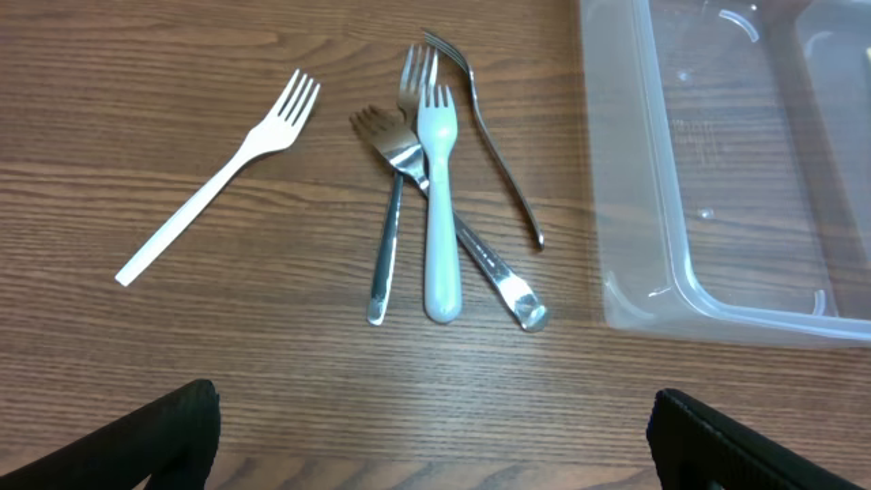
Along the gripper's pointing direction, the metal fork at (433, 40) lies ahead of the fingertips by 11.7 in.
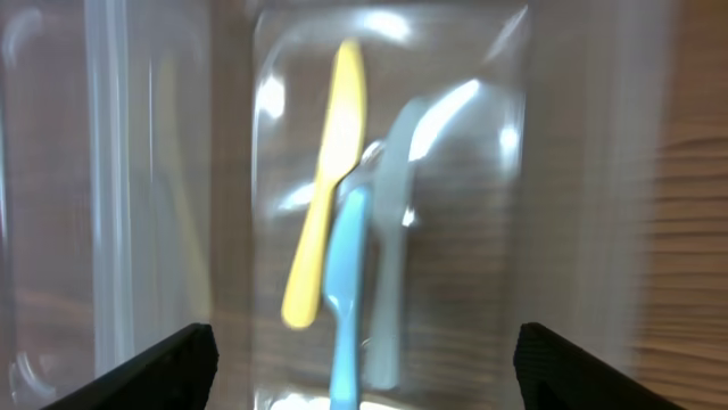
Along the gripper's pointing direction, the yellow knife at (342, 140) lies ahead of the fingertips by 5.5 in.
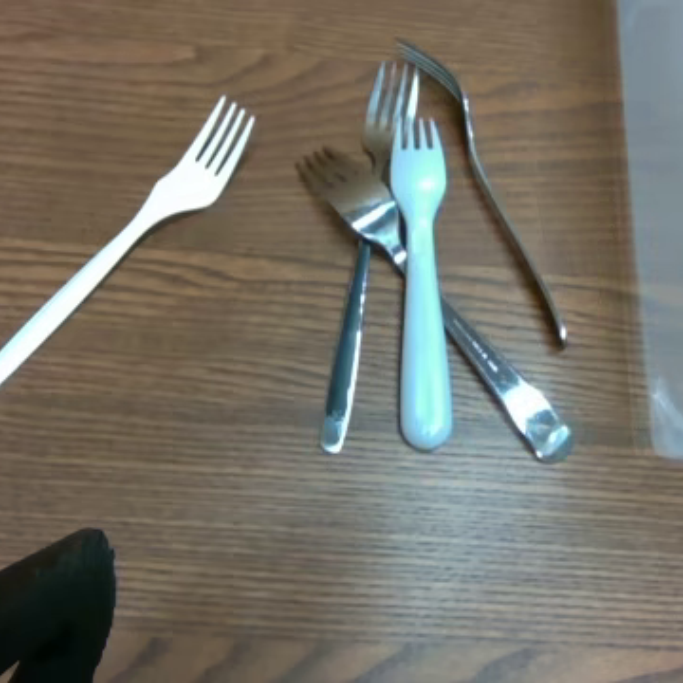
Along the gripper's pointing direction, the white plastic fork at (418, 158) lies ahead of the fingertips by 8.8 in.
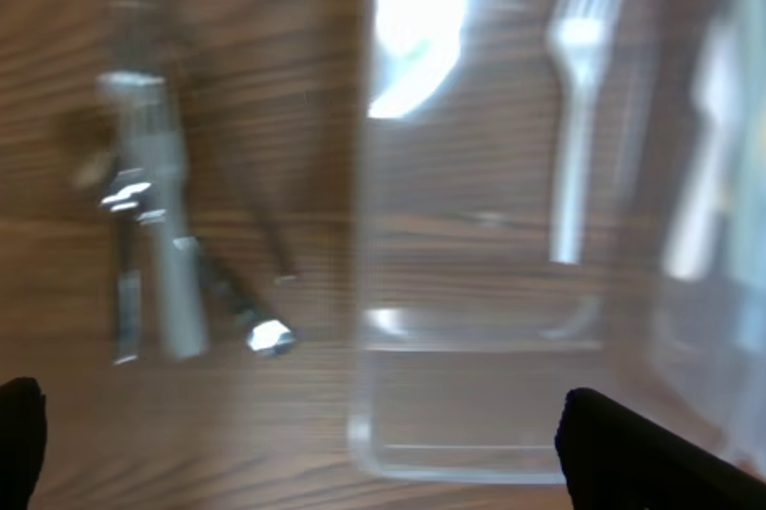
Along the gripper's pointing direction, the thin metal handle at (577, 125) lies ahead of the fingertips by 9.0 in.
